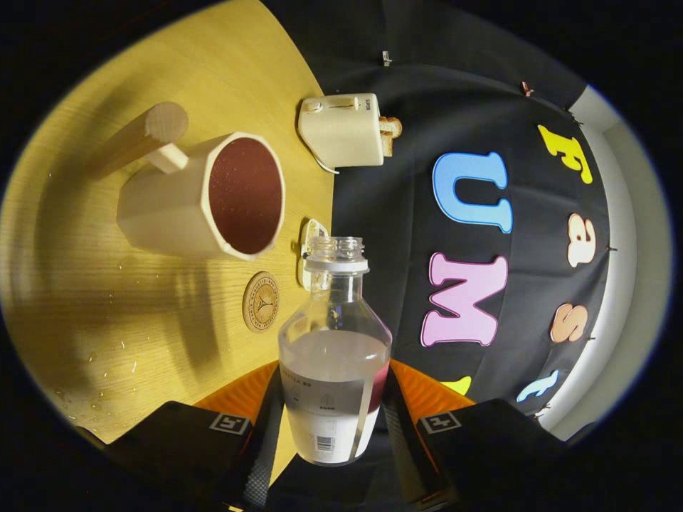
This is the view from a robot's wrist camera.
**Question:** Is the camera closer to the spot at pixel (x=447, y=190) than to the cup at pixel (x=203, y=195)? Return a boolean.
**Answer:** False

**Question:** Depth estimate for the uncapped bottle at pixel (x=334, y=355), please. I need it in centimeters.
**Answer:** 9.5 centimeters, roughly.

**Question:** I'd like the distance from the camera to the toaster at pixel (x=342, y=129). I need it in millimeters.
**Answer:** Its depth is about 375 millimeters.

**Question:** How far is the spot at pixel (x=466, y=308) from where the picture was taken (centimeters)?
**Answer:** That's 70.2 centimeters.

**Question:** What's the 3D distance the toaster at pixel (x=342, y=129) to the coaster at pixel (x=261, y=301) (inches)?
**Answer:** Straight line: 14.4 inches.

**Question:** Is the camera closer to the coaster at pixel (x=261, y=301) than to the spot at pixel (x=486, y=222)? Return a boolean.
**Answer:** True

